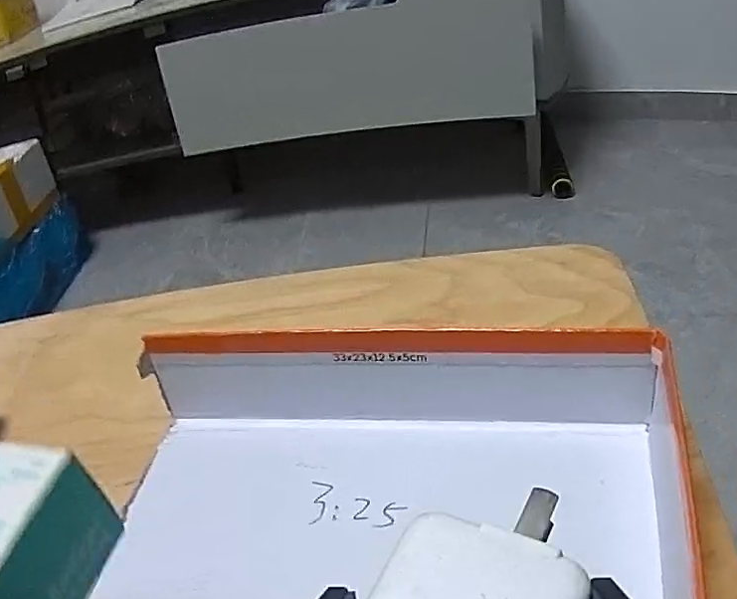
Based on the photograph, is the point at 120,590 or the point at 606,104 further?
the point at 606,104

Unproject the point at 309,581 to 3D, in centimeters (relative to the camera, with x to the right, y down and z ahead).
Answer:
(-2.4, 10.4, 26.2)

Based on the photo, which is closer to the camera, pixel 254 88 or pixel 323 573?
pixel 323 573

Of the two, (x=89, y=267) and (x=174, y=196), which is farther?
(x=174, y=196)

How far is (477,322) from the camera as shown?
38.5 centimetres

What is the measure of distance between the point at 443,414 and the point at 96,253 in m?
1.285

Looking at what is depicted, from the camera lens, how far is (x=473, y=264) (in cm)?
43.3

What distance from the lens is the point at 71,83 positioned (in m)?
1.331

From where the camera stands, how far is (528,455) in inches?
11.61

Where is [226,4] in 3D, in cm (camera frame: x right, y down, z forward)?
(-25.1, -50.9, 119.1)

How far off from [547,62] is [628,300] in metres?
0.924

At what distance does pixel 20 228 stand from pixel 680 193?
3.962ft

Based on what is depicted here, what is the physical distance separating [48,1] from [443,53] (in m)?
0.974

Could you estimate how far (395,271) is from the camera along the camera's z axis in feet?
1.446

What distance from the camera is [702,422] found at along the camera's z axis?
81.2 cm

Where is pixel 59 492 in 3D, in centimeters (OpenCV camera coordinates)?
(-7.6, 4.4, 16.6)

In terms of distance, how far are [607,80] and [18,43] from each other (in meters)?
1.260

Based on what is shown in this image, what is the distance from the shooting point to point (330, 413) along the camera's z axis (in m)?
0.330

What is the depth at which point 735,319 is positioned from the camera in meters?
0.963

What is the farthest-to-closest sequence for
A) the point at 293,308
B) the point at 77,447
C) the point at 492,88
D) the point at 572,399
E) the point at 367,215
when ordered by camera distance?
the point at 367,215 → the point at 492,88 → the point at 293,308 → the point at 77,447 → the point at 572,399

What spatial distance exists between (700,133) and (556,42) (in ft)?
1.607

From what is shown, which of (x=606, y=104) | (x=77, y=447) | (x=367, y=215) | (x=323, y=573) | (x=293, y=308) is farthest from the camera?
(x=606, y=104)

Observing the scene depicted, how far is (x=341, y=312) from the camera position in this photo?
415 millimetres
